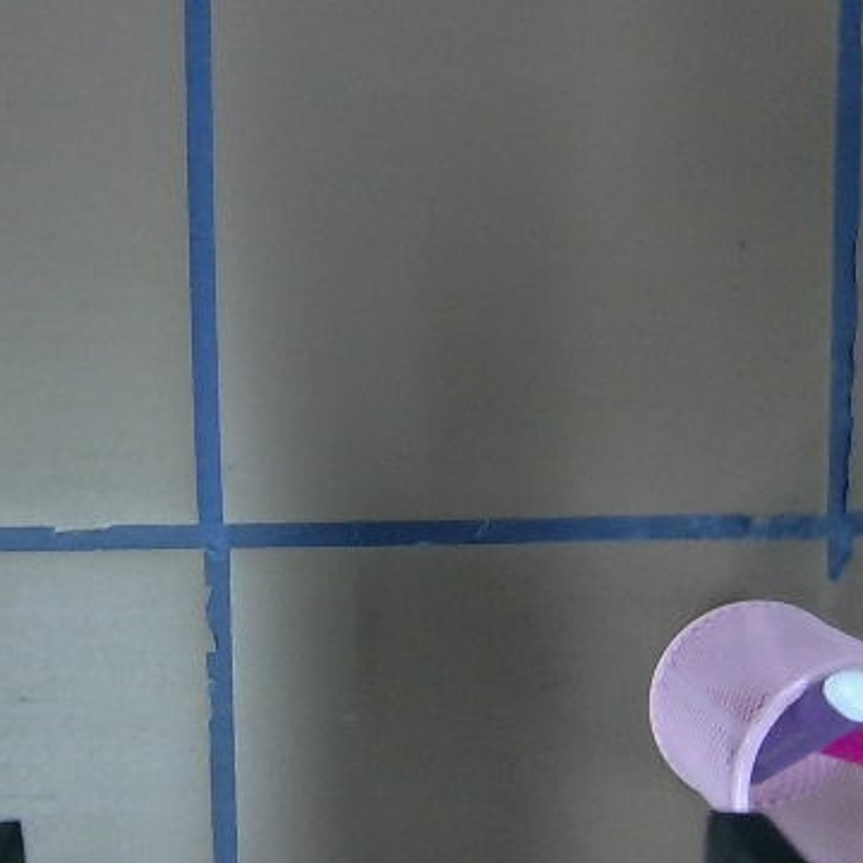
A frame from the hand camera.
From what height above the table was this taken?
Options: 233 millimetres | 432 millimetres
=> 432 millimetres
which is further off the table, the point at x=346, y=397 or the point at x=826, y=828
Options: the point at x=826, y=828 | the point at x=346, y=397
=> the point at x=826, y=828
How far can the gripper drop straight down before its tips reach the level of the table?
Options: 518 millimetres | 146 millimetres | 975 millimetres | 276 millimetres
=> 276 millimetres
